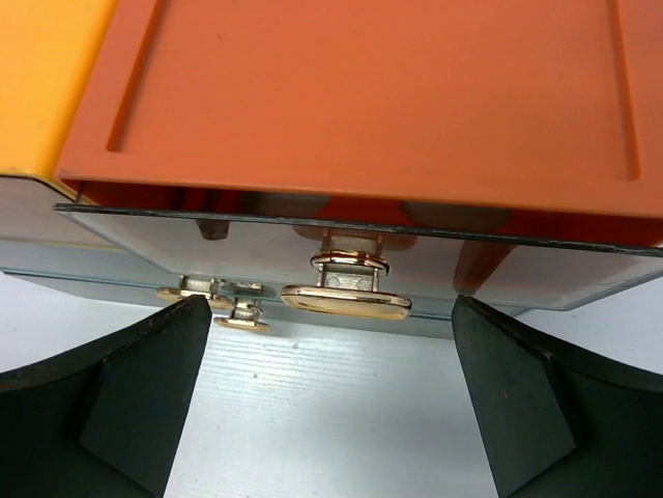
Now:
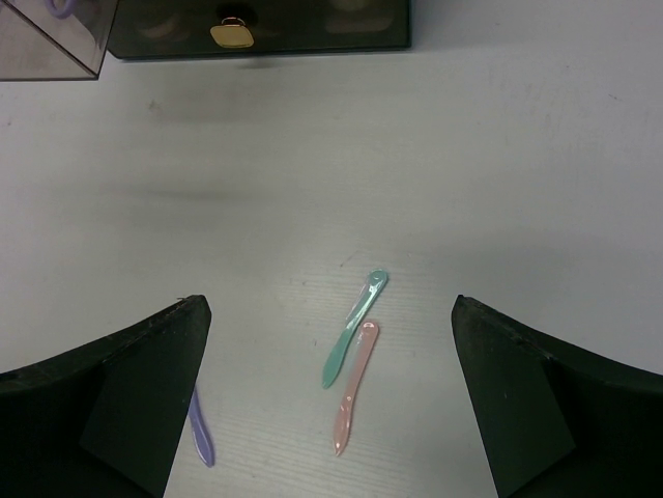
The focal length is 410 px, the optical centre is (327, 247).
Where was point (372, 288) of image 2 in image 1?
out of view
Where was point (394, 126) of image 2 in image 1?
[450, 452]
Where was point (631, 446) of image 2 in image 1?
on the gripper
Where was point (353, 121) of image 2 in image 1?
[397, 439]
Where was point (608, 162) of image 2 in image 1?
out of view
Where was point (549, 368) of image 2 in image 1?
on the gripper
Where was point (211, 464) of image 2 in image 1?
out of view
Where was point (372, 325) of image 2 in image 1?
out of view
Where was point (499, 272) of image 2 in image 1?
out of view
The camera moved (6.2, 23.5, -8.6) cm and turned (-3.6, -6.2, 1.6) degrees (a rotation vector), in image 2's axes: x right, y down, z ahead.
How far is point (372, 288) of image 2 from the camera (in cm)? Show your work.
Match in image 1: out of view, so can't triangulate
Estimated depth: about 33.7 cm
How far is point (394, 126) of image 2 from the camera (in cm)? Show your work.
Match in image 1: (450, 452)
Lens distortion: small
Corrected for the turn = (450, 452) rotated by (3.6, 6.2, -1.6) degrees = (501, 424)
Parallax in y = 424 - 126 = 298 px
Pixels from centre = 424 - 247 = 177 px
Depth = (focal length * move down - pixels from centre * move ahead) / parallax = (410 * 23.5 - 177 * (-8.6)) / 298 = (9635 - (-1522.2)) / 298 = 11157.2 / 298 = 37.4 cm
